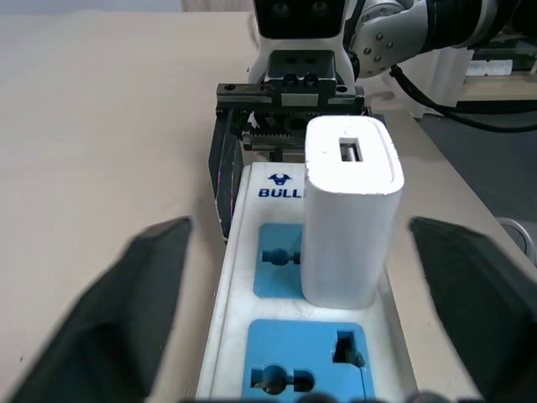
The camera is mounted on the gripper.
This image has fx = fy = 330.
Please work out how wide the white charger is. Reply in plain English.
24 mm wide.

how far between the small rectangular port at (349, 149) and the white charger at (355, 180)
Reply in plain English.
I'd say 20 mm.

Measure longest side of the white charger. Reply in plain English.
Estimated 65 mm.

